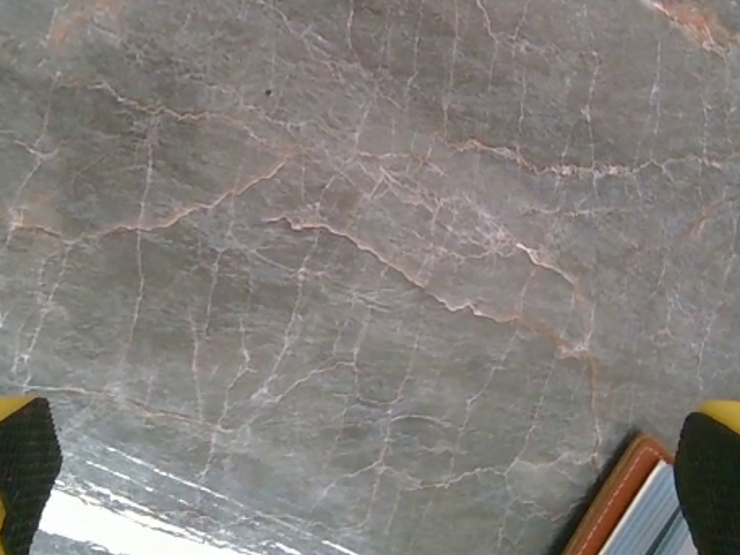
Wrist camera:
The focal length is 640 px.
### Relative to the gripper, how far over to the left or right is the card holder located at [623, 524]? Use mm. Use a full sentence.
Taken left-right from the claw, the card holder located at [623, 524] is located 80 millimeters to the right.

### Based on the wrist camera, what up or down move of the end effector aligns it with the card holder located at [623, 524]? Use mm. Use a full sentence.
In the tool frame, the up-or-down offset from the tool line to the card holder located at [623, 524] is 107 millimeters down.

### If the gripper moves 30 millimeters in the direction it points, is it still short of the card holder located at [623, 524], or not?
Yes.

